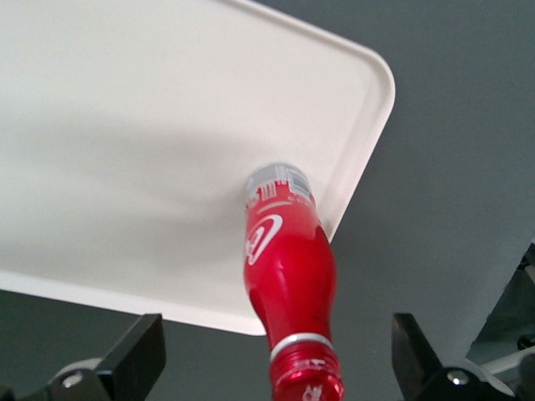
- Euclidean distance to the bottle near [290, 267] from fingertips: 0.035 m
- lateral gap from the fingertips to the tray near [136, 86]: 0.101 m to the left
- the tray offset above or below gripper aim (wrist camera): 0.107 m up
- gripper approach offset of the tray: 0.121 m
